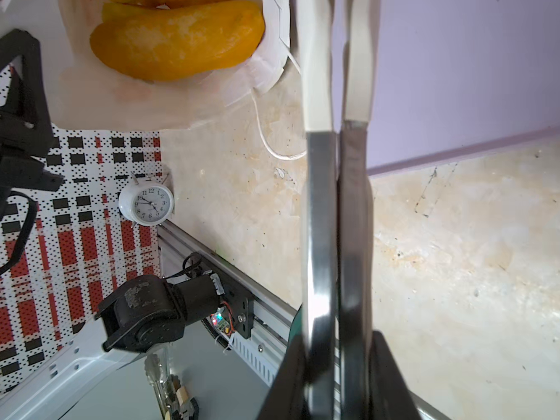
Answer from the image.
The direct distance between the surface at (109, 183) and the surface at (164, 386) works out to 19.2 inches.
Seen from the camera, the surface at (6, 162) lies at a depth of 9.3 inches.
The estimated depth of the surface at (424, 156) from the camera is 7.6 inches.
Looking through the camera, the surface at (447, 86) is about 6.8 inches away.
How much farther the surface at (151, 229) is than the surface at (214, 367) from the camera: 6.4 inches.
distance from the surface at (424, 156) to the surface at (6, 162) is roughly 11.8 inches
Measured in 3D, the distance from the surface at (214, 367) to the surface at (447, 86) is 23.5 inches.
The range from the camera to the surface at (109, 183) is 26.7 inches.
